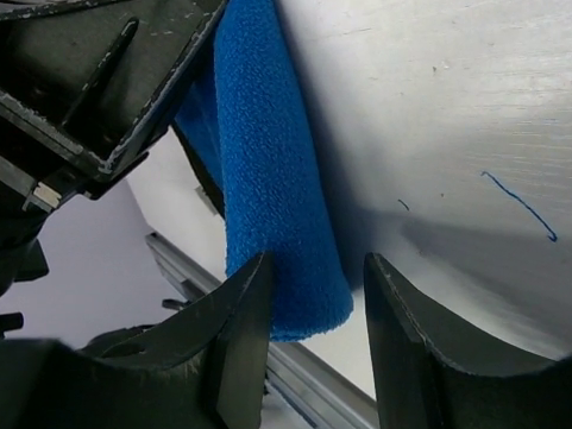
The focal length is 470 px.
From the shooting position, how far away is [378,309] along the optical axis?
11.0cm

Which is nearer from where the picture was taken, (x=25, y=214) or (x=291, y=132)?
(x=291, y=132)

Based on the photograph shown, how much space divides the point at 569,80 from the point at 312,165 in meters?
0.094

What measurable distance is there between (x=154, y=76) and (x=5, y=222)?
0.324 ft

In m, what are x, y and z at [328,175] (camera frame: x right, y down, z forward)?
(0.017, -0.016, 0.186)

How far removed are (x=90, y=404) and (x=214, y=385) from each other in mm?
31

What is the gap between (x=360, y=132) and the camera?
0.506 ft

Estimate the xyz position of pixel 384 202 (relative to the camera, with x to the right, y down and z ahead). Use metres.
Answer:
(0.034, -0.004, 0.160)

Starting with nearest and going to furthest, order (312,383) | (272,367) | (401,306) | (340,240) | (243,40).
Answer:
(401,306), (243,40), (340,240), (312,383), (272,367)

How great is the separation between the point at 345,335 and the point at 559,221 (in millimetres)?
160

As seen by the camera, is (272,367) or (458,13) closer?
(458,13)

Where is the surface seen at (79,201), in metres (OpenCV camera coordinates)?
(-0.304, -0.019, 0.711)

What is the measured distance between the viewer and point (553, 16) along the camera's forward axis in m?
0.084

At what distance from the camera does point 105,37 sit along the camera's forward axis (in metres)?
0.173

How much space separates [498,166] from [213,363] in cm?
8.2

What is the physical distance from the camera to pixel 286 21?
0.163 m

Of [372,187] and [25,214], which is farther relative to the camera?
[25,214]

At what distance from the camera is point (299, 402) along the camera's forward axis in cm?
37.6

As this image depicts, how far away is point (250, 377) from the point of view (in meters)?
0.103

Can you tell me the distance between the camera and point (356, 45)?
13.7 cm

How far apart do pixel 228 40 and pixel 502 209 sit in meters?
0.107

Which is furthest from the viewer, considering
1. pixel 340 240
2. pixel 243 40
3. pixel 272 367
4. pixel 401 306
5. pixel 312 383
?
pixel 272 367

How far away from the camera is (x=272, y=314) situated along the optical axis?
0.526 feet
